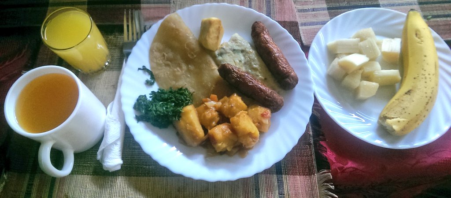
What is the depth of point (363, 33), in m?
0.424
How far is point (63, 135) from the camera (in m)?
0.294
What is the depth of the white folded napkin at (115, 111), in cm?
33.0
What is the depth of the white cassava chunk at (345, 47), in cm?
41.6
